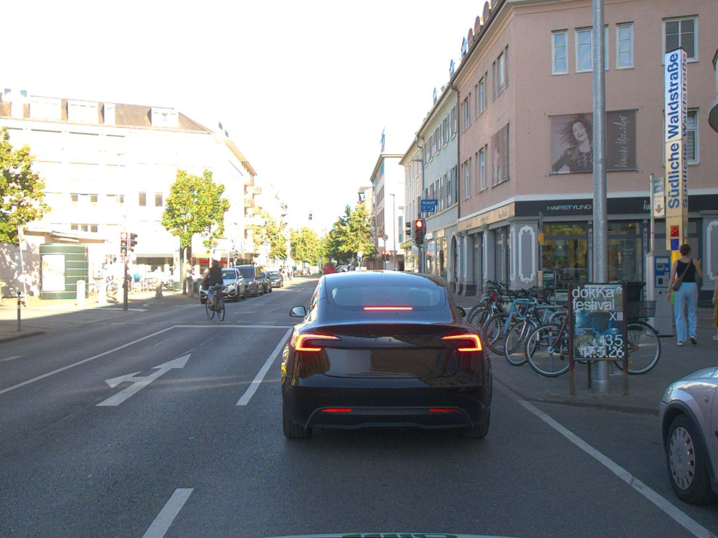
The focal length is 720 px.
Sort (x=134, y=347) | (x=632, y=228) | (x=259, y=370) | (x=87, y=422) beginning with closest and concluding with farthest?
1. (x=87, y=422)
2. (x=259, y=370)
3. (x=134, y=347)
4. (x=632, y=228)

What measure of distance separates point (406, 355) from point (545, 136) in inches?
903

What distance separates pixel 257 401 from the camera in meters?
8.22

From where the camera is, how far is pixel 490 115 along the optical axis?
31920 millimetres

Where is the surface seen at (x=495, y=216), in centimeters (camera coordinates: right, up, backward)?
(578, 211, -3077)

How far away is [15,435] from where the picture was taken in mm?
6769

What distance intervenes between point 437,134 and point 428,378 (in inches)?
1721

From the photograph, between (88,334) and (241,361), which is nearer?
(241,361)

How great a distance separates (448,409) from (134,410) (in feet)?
12.3

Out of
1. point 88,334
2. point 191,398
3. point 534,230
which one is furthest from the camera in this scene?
point 534,230

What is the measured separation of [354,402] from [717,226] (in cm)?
2326

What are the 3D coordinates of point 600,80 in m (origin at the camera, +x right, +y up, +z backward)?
(2.86, 2.12, -8.54)

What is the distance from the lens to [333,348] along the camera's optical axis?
222 inches

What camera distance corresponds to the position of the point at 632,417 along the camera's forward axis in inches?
294

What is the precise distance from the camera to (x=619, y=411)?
7.72 meters

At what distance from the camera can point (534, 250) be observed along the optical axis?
27108mm

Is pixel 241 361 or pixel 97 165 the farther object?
pixel 97 165

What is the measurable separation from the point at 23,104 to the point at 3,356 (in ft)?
236

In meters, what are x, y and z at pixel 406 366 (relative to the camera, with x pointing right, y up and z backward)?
(0.38, -0.74, -5.73)

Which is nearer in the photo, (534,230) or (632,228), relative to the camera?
(534,230)

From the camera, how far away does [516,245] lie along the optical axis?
1081 inches

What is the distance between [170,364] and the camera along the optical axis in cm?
1155

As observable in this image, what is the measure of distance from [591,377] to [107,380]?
6.52m
